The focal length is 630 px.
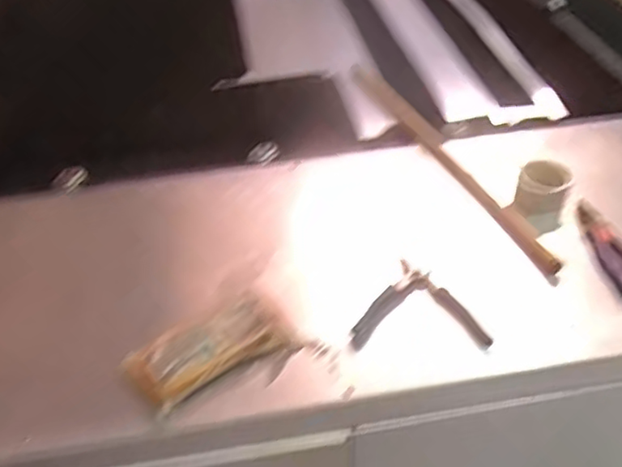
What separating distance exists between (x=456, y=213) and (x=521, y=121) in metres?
0.293

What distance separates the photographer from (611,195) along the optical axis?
1.041 m

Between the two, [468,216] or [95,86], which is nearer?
[468,216]

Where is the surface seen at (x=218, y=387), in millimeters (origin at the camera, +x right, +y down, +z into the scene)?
(-118, 197, 806)

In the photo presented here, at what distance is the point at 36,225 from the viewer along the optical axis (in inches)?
39.99

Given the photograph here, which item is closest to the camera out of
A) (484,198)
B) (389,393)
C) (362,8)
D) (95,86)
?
(389,393)

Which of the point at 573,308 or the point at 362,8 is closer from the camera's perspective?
the point at 573,308

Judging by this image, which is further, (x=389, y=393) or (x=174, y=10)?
(x=174, y=10)

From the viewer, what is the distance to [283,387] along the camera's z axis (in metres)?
0.801

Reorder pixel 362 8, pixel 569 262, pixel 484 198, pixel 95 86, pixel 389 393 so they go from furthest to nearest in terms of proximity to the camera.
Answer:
pixel 95 86, pixel 362 8, pixel 484 198, pixel 569 262, pixel 389 393

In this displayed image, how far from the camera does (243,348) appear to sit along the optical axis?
82.4cm

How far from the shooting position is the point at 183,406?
30.82 inches

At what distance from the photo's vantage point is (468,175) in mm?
1035

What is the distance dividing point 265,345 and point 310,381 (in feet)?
0.254

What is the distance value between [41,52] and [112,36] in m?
0.225

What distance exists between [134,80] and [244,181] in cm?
97.0

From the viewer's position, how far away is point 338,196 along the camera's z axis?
1.035 meters

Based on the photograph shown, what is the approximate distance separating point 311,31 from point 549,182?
2.922 feet

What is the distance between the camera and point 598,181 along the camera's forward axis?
3.459 ft

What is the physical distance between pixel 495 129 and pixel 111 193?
0.698 m

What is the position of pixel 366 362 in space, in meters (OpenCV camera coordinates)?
(0.073, 0.169, 0.827)

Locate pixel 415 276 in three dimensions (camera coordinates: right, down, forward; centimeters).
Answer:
(14.8, 6.2, 89.8)

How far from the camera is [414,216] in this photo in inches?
39.63
